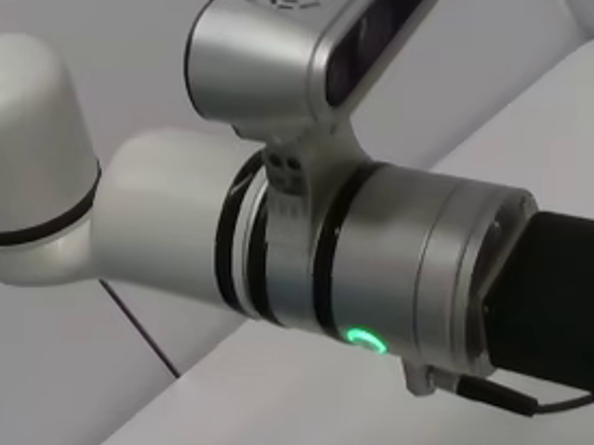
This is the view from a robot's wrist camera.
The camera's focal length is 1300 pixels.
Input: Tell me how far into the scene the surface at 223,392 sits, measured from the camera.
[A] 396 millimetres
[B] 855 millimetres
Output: B
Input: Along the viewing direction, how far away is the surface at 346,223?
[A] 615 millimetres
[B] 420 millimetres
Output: B
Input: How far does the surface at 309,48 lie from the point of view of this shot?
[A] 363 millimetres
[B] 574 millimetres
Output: A
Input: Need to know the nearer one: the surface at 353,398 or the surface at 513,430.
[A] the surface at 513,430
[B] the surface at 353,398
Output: A
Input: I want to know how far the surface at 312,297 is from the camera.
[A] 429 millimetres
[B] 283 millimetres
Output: A
